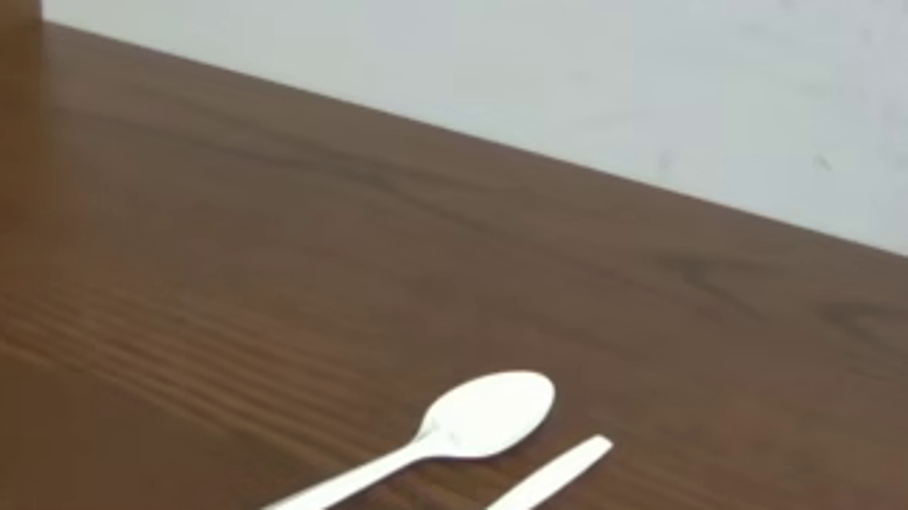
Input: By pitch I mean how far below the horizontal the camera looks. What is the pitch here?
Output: ~29 degrees
